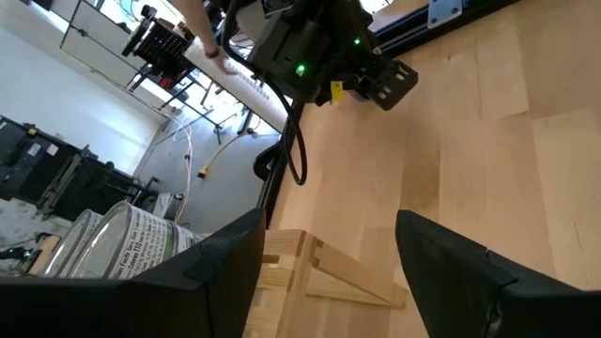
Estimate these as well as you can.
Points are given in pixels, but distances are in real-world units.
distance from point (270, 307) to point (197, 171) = 321.2 centimeters
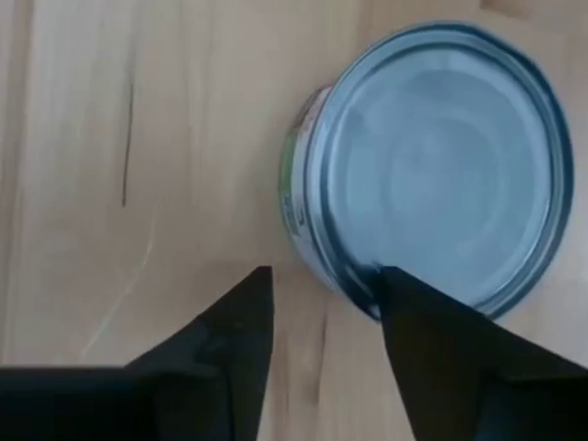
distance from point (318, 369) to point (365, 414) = 2.7 centimeters
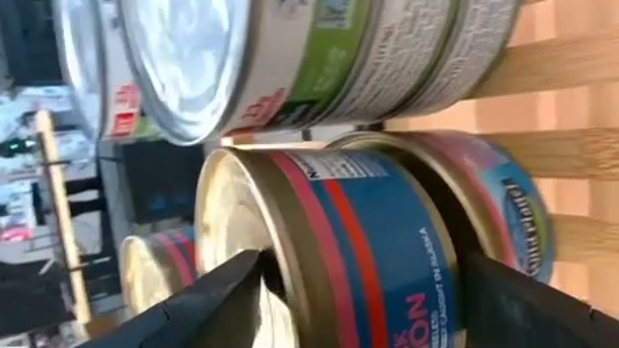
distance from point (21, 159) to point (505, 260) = 334.5 centimeters
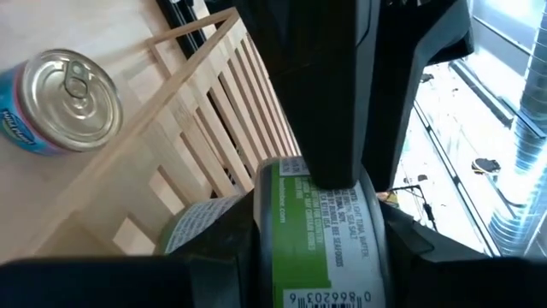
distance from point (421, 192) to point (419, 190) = 4.0 centimeters
